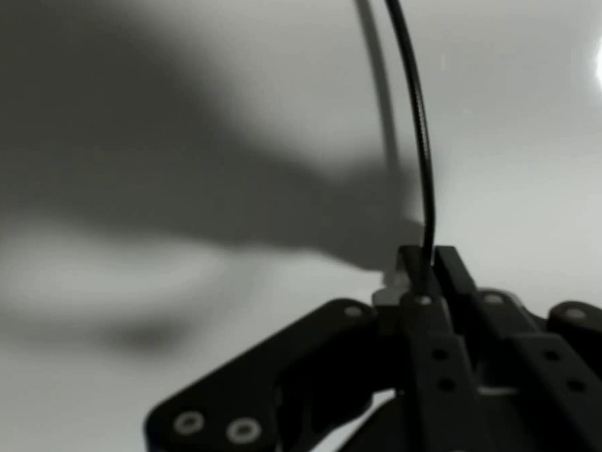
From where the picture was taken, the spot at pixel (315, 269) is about 0.189 metres away.
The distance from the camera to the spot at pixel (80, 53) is 0.156 metres.
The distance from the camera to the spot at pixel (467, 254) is 0.182 metres.
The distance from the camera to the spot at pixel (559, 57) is 0.147 metres.
